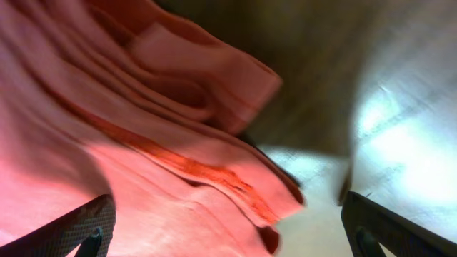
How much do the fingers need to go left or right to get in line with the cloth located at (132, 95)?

left by 2.4 centimetres

